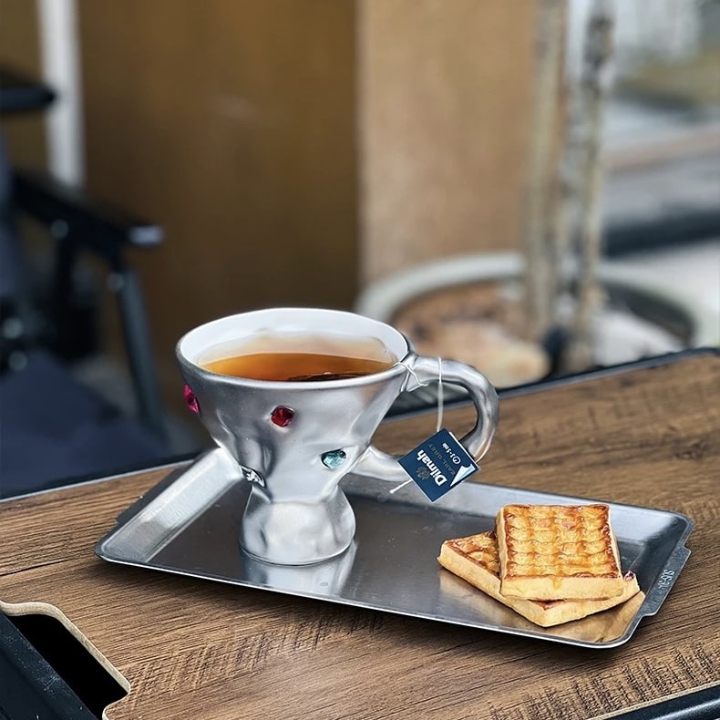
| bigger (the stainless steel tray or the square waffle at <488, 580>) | the stainless steel tray |
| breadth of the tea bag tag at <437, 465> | 3 centimetres |
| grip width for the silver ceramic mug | 12 centimetres |
